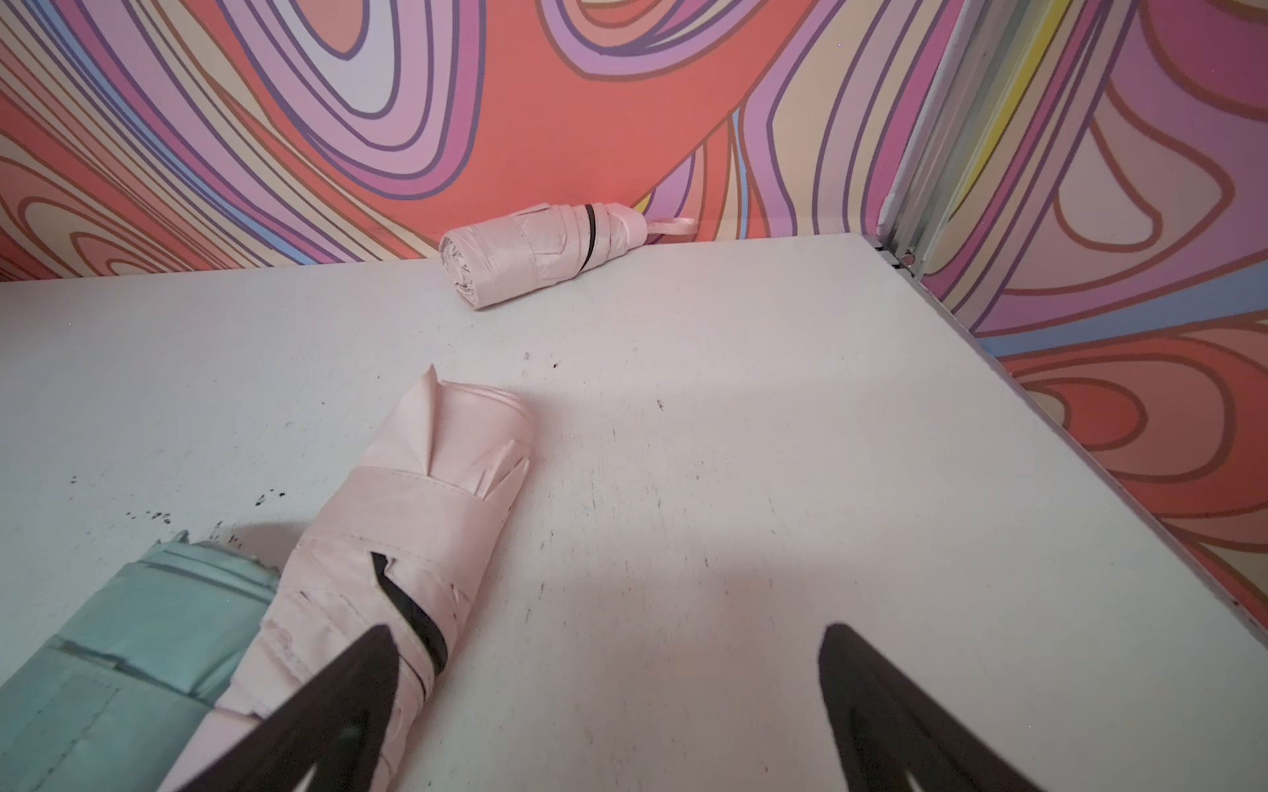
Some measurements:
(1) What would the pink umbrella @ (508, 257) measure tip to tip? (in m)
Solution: 0.164 m.
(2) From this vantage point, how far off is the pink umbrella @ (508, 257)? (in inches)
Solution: 12.1 in.
